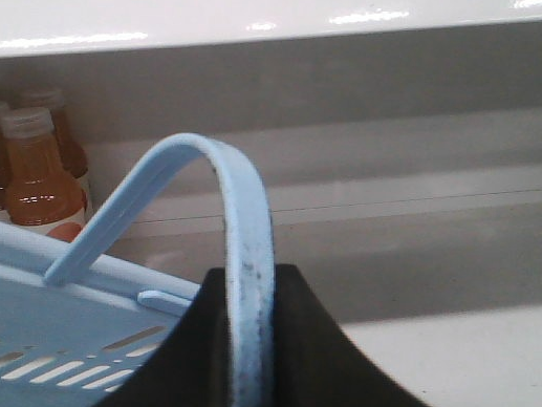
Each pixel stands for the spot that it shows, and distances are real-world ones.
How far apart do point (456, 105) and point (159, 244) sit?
0.38 meters

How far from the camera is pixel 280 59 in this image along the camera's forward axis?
533 mm

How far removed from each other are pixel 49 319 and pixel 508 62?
53.9cm

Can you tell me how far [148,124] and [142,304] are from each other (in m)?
0.36

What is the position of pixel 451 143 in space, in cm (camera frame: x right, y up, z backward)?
(21.8, 7.3, -63.2)

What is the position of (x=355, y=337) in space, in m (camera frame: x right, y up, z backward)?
(0.072, -0.113, -0.450)

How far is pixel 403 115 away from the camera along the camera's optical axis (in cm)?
58.5

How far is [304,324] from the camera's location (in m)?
0.09

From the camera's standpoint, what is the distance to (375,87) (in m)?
0.56

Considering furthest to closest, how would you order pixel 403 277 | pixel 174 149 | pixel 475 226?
1. pixel 475 226
2. pixel 403 277
3. pixel 174 149

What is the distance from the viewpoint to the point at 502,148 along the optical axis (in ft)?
2.11

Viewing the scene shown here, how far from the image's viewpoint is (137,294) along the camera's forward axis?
214 mm

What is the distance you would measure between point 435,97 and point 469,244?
16.9cm

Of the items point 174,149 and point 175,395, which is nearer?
point 175,395

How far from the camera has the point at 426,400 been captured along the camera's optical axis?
1.278 ft

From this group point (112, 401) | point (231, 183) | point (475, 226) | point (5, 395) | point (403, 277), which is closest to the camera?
point (112, 401)

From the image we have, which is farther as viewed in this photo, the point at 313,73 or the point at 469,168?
the point at 469,168

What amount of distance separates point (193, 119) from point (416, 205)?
0.995 feet

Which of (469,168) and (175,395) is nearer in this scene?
(175,395)

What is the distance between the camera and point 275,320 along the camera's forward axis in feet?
0.31

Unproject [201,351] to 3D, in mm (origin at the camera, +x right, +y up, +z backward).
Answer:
(-11, -22, -80)

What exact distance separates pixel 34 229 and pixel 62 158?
2.74 inches

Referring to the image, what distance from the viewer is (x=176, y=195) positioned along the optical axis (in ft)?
2.08
